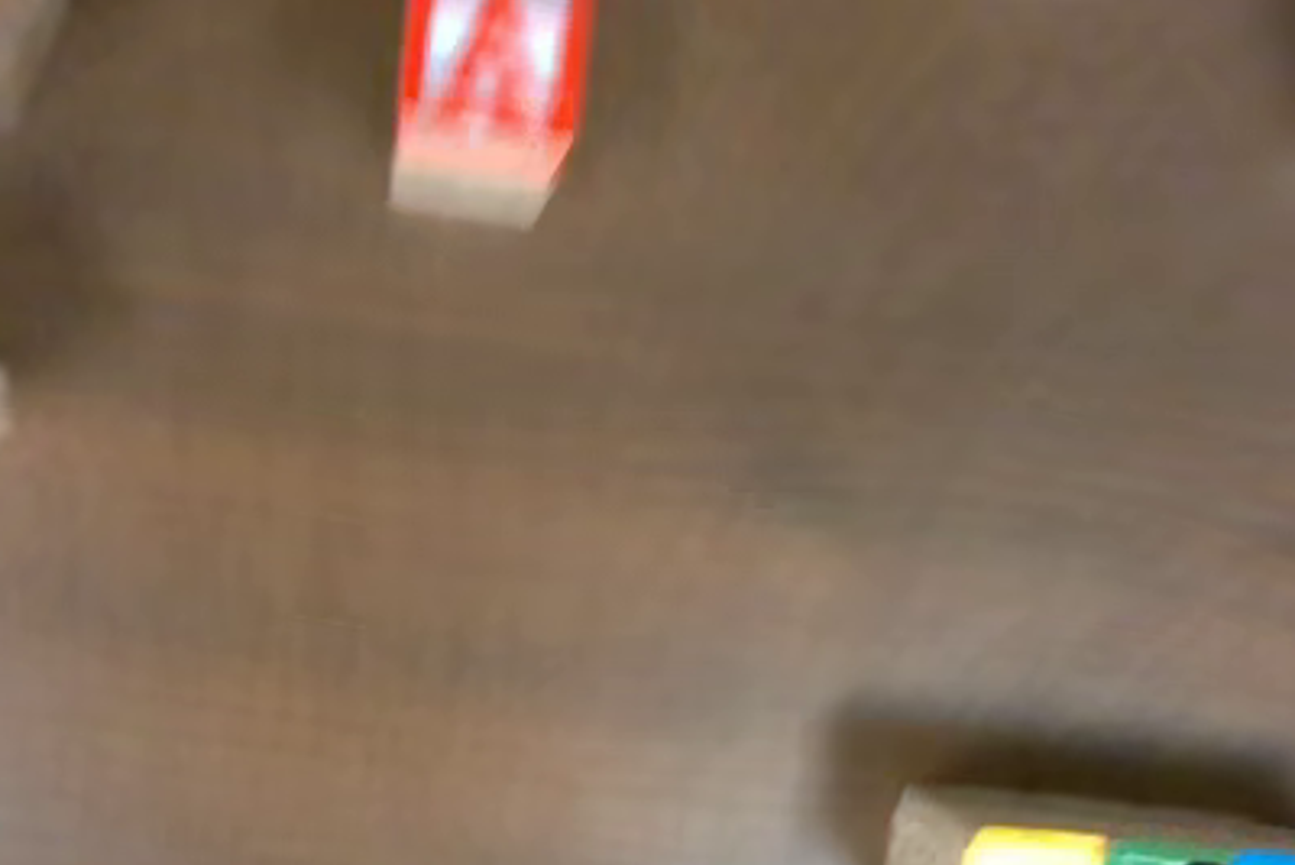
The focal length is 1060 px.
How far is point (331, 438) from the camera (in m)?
0.205
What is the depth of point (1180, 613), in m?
0.244
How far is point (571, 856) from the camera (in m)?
0.222
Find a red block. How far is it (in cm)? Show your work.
Location: (496, 43)
Opposite edges: (402, 93), (579, 113)
Size in pixels = sqrt((579 - 402)^2 + (113 - 93)^2) = 178 px
Real size: about 3.0 cm
Distance from the camera = focal length * real size / size in pixels = 1060 * 3.0 / 178 = 17.9 cm
